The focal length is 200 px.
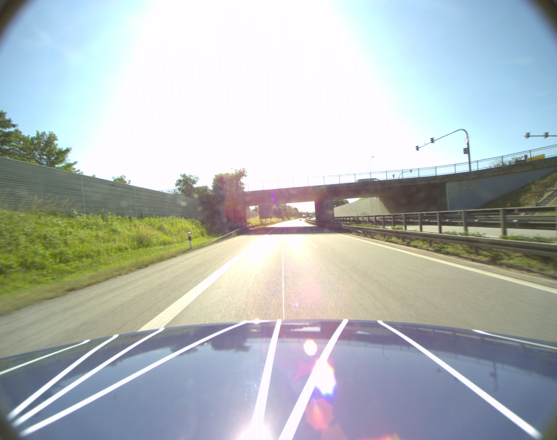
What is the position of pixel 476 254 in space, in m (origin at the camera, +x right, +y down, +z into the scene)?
(6.98, 1.14, 6.92)

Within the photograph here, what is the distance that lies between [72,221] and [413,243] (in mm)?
17726

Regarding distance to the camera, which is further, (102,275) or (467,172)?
(467,172)

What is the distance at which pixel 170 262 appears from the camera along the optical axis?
27.0 feet

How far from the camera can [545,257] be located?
4.53 meters

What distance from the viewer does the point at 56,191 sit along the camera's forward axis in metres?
10.6

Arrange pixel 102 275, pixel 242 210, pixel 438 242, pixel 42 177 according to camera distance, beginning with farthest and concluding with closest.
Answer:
pixel 242 210
pixel 42 177
pixel 438 242
pixel 102 275

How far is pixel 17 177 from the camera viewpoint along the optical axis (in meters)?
9.05

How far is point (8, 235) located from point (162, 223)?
890 cm

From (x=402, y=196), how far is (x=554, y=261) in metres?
36.9

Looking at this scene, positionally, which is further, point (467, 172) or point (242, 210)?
point (242, 210)

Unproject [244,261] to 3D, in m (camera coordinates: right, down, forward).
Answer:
(-1.44, 1.60, 7.99)

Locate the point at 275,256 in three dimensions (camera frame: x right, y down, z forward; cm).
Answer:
(-19, 152, 877)

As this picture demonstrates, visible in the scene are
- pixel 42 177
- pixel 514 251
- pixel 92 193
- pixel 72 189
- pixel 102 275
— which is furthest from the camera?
pixel 92 193

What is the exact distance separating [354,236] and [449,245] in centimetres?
1025

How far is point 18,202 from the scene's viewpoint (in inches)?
354

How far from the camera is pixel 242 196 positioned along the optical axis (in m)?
27.6

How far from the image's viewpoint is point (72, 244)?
8.76 meters

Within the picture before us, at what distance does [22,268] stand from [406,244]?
15.8 meters

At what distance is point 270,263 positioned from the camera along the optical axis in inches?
293

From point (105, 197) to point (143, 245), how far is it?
15.7 ft

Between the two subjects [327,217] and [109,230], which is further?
[327,217]

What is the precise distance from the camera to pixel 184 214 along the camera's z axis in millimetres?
22996
